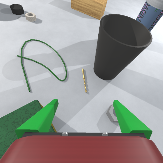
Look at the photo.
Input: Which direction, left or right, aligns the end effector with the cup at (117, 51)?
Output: right
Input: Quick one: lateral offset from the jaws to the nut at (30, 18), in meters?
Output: left 0.171
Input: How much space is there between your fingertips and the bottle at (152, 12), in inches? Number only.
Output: 11.4
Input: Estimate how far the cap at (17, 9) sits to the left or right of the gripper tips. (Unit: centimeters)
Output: left 21.2
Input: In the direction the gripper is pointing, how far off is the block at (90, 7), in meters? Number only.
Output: 0.325
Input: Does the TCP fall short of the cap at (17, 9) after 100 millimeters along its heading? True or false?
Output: true
